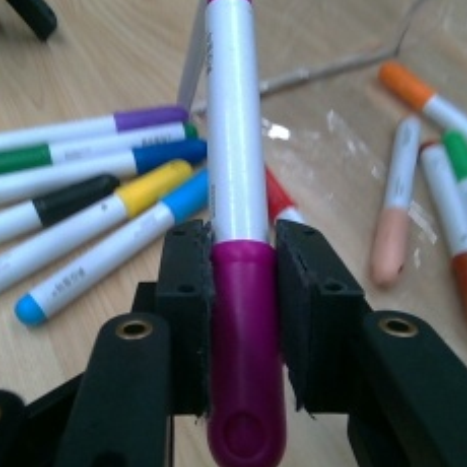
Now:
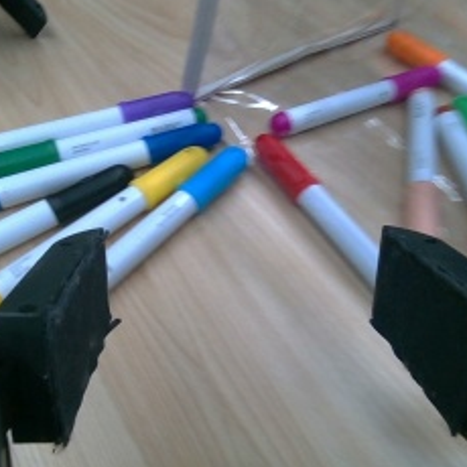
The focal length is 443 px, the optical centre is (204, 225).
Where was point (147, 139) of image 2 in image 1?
[136, 150]
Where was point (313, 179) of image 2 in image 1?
[291, 202]
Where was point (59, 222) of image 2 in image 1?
[43, 224]
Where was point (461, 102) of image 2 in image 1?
[448, 139]
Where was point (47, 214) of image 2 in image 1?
[32, 215]
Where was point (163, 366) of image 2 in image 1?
hidden
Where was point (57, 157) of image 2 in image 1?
[49, 161]
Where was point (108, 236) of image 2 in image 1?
[88, 241]
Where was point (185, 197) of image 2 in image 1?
[165, 210]
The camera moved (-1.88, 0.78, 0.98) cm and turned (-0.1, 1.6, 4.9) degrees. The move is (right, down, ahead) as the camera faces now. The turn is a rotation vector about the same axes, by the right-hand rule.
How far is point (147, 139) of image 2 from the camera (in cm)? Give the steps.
In image 1: (136, 150)
Lens distortion: small
Without the rotation = (136, 150) rotated by (0.1, -1.6, -4.9) degrees = (117, 155)
Parallax in x = 117 − 147 = -30 px
Pixels from centre = 117 − 204 = -87 px
Depth = (focal length × move right − pixels from centre × move ahead) / parallax = (443 × (-1.88) − (-87) × 0.98) / (-30) = (-832.84 − (-85.26)) / (-30) = -747.58 / (-30) = 24.9 cm
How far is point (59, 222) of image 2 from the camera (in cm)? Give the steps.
In image 1: (43, 224)
Lens distortion: small
Without the rotation = (43, 224) rotated by (0.1, -1.6, -4.9) degrees = (29, 238)
Parallax in x = 29 − 59 = -30 px
Pixels from centre = 29 − 204 = -175 px
Depth = (focal length × move right − pixels from centre × move ahead) / parallax = (443 × (-1.88) − (-175) × 0.98) / (-30) = (-832.84 − (-171.5)) / (-30) = -661.34 / (-30) = 22.0 cm
